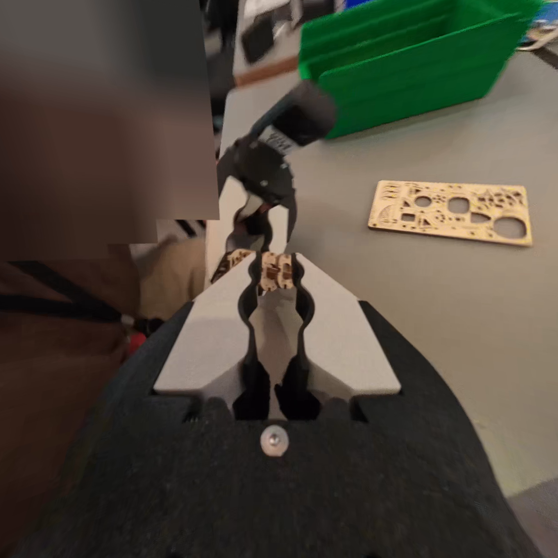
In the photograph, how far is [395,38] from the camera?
0.451 m

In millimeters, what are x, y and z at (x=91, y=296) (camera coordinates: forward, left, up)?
(270, 216, -21)

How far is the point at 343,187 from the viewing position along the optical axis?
356 mm

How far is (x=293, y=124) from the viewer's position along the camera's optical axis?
0.209 m

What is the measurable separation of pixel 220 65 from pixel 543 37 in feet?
3.772

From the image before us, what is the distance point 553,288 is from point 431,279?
4.07 inches

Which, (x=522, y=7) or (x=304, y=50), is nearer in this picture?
(x=522, y=7)

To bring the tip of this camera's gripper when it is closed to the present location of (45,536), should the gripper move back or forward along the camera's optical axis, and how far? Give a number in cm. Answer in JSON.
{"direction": "back", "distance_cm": 11.2}

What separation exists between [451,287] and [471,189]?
14.3 cm

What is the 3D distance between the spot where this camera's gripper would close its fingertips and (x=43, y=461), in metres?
0.275

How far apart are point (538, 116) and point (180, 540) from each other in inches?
22.08

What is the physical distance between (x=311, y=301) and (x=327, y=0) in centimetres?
83.0

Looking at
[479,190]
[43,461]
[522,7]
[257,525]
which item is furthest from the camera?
[522,7]

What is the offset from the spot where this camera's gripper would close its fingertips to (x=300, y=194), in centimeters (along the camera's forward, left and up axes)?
(21.7, -3.4, 11.8)

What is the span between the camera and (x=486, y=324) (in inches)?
8.86

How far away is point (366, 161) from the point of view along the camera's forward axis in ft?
1.220

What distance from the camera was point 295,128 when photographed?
0.213 m

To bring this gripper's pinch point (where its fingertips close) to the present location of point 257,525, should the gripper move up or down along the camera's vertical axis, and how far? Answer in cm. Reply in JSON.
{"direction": "down", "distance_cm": 5.6}

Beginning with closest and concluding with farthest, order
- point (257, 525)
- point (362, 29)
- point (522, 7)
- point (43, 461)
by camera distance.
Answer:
point (257, 525) → point (43, 461) → point (522, 7) → point (362, 29)

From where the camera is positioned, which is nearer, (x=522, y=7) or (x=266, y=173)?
(x=266, y=173)

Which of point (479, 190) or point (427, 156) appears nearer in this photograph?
point (479, 190)

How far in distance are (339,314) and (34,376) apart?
28.2cm

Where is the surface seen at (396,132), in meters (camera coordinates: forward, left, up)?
(0.389, -0.195, 0.244)

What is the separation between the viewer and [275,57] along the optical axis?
0.588 meters

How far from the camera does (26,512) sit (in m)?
0.190

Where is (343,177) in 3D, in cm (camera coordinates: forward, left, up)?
(36.5, -10.1, 15.8)

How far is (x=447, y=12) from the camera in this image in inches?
16.84
